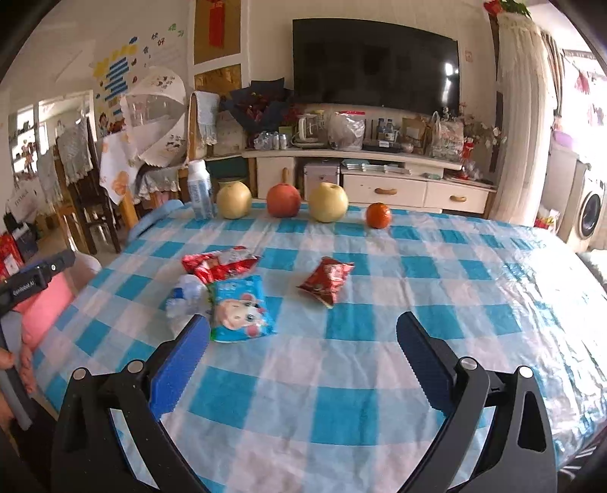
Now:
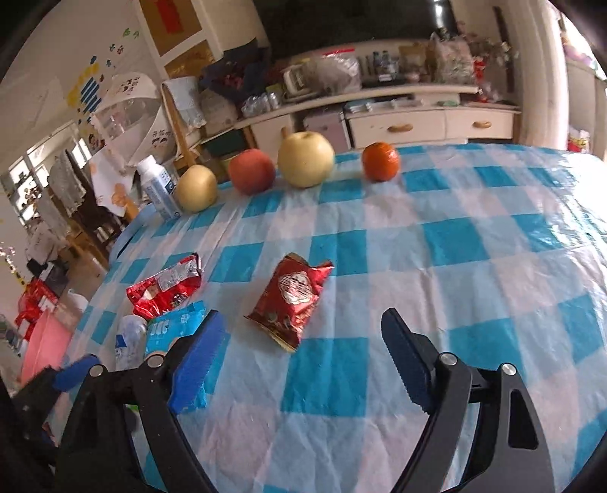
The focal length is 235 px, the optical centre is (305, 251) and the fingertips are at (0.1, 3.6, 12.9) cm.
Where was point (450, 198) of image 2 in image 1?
[420, 246]
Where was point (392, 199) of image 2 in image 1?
[383, 240]
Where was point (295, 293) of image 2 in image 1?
[334, 274]
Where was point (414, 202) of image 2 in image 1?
[397, 244]
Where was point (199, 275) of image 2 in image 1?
[256, 259]
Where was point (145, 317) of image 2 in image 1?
[202, 280]
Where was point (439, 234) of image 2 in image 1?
[412, 263]
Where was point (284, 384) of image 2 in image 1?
[326, 325]
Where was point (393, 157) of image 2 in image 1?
[388, 215]
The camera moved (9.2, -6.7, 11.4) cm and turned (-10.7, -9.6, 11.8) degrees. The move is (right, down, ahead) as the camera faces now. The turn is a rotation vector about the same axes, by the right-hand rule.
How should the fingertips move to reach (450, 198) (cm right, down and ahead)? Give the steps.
In image 1: (420, 246)
Lens distortion: too large to triangulate
Depth ≈ 22.5 cm
Right of the camera ≈ 16.5 cm
Down from the camera ≈ -6.0 cm
From the fingertips = (right, down, depth) − fingertips = (16.5, -6.0, 22.5) − (0.1, 3.6, 12.9) = (16.4, -9.6, 9.6) cm
Between the fingers? no
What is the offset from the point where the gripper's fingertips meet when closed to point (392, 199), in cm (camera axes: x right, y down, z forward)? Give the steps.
In image 1: (383, 240)
Lens distortion: small
With the camera's turn undone = (383, 240) rotated by (10.7, 9.6, -11.8) degrees = (424, 171)
Parallax in x = 424 − 392 = 32 px
Pixels from centre = 424 − 305 = 119 px
Depth = (focal length × move right − pixels from centre × move ahead) ÷ parallax = (235 × 9.2 − 119 × 11.4) ÷ 32 = (2162 − 1356.6) ÷ 32 = 805.4 ÷ 32 = 25.2 cm
Right of the camera ≈ 10.0 cm
Down from the camera ≈ -5.9 cm
From the fingertips = (right, down, depth) − fingertips = (10.0, -5.9, 25.2) − (0.1, 3.6, 12.9) = (9.9, -9.5, 12.3) cm
Between the fingers? no
